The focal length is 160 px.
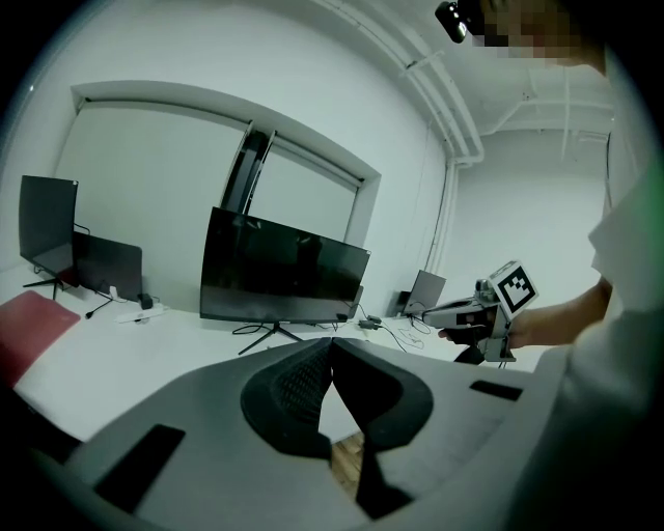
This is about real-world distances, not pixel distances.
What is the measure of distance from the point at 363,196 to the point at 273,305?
968mm

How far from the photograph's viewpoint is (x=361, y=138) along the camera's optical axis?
0.844 meters

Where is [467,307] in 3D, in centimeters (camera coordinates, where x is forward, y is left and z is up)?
(20.5, -22.4, -7.2)

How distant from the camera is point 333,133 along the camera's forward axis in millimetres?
742

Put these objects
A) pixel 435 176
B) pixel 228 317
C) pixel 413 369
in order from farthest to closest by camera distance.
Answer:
pixel 435 176
pixel 228 317
pixel 413 369

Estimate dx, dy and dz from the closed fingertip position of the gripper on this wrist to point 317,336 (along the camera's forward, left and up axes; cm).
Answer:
(61.8, 7.0, -30.4)

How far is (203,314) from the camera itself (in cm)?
42.9

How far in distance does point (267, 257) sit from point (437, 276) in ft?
4.616

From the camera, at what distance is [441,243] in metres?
1.598

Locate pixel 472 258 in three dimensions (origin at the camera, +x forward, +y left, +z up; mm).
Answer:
(1450, -1638, 59)

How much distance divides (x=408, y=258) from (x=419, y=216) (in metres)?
0.433

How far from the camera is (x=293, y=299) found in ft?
1.872

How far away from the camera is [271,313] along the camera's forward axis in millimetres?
545

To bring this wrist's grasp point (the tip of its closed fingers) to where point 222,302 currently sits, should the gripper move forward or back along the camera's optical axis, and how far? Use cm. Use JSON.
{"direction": "forward", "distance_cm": 34.1}

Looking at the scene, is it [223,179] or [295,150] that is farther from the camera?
[295,150]

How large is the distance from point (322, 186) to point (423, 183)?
3.484 ft

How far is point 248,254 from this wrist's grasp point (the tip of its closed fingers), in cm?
44.1

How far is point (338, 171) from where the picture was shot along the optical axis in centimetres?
100.7

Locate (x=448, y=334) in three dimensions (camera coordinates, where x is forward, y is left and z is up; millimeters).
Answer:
(239, -221, -133)

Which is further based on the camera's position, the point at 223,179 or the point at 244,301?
the point at 223,179

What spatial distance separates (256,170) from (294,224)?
38.8cm

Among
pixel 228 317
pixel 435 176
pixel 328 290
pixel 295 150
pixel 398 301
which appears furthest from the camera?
pixel 435 176

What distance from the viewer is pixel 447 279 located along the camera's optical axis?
1.647m

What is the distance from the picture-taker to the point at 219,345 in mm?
452

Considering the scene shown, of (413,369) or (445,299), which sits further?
(445,299)

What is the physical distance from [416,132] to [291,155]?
1.262 metres

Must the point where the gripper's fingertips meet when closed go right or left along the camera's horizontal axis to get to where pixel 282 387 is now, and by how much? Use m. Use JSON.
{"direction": "left", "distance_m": 0.028}
